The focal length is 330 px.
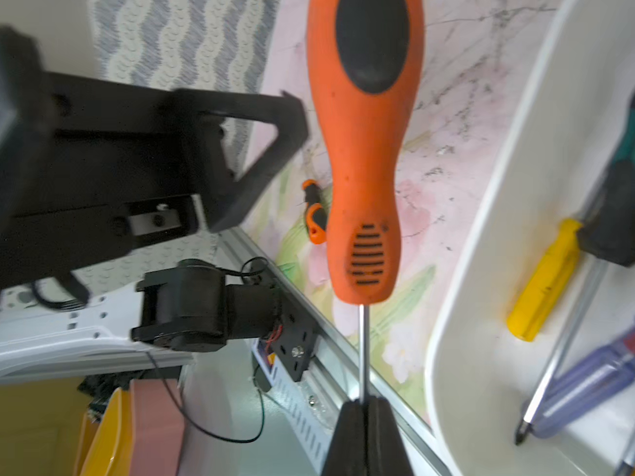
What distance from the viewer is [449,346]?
0.559ft

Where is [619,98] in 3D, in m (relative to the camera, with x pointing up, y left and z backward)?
(0.072, -0.167, -0.157)

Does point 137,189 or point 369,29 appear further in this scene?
point 137,189

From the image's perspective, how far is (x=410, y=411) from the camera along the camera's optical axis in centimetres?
25.8

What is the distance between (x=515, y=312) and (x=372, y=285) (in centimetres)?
14.2

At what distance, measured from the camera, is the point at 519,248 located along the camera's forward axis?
0.554 feet

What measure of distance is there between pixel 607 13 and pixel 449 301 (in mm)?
144

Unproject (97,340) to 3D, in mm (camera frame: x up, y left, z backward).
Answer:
(-96, 218, -367)

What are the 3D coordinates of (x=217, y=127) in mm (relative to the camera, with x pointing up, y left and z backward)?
(51, 48, -169)

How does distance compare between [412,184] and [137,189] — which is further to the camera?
[412,184]

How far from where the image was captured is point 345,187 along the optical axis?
7.9cm

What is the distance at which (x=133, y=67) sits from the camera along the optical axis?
563 mm

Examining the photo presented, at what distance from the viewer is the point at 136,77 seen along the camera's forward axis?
22.38 inches

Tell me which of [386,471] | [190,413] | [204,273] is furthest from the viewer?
[190,413]

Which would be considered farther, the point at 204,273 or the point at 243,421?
the point at 243,421

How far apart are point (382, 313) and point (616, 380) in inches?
6.98

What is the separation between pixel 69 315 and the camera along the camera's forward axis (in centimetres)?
37.6

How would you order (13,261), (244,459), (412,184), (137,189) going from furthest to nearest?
1. (244,459)
2. (412,184)
3. (137,189)
4. (13,261)

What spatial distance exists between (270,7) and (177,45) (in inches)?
7.23

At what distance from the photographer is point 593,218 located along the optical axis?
0.142 meters

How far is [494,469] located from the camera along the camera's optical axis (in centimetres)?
15.3

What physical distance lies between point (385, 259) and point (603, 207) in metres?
0.133

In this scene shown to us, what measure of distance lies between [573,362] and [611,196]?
0.088 metres
